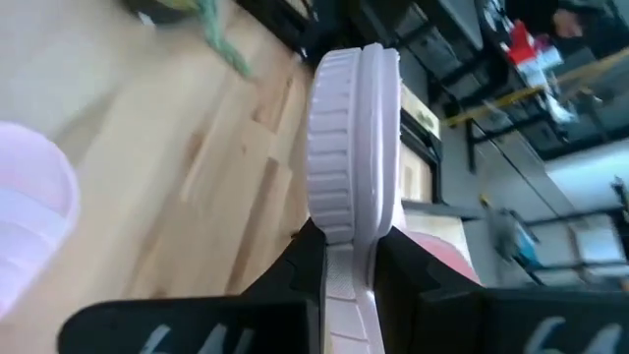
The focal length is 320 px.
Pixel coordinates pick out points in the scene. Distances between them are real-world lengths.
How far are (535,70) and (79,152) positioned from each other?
2.843 meters

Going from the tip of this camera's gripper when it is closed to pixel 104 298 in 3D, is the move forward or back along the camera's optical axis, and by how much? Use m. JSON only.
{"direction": "forward", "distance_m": 0.172}

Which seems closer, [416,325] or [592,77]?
[416,325]

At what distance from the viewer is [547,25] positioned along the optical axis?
7.741 ft

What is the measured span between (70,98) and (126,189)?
0.338 ft

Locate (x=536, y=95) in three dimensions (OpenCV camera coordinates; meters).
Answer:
(1.744, -0.672, 2.559)

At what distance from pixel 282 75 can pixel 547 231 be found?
3.898m

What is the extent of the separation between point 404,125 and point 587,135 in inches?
178.64

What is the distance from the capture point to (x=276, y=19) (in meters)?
0.528

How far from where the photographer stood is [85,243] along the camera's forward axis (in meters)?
0.285

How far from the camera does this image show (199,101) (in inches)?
15.95

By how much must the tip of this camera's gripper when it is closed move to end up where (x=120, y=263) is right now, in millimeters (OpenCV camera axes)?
(-199, 61, 189)

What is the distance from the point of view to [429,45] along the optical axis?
3434 millimetres

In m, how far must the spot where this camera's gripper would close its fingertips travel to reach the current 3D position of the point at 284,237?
0.332

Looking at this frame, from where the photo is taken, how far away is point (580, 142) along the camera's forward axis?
160.11 inches

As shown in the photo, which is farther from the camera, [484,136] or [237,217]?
[484,136]

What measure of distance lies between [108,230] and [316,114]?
29.6 centimetres

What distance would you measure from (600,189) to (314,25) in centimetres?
489.5

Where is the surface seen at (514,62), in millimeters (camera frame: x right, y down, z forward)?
(1389, -834, 2266)

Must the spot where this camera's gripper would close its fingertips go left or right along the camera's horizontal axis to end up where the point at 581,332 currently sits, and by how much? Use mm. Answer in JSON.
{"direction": "right", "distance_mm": 20}

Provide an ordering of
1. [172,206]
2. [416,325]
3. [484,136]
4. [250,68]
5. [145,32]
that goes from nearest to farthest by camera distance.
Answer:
[416,325] < [172,206] < [145,32] < [250,68] < [484,136]

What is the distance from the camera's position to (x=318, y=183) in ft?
0.294

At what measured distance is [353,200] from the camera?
8.9 cm

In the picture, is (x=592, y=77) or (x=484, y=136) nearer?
(x=592, y=77)

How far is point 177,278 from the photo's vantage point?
32.7 cm

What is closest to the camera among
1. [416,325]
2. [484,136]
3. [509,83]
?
[416,325]

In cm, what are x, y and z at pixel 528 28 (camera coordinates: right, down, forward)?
(159.5, -115.9, 242.7)
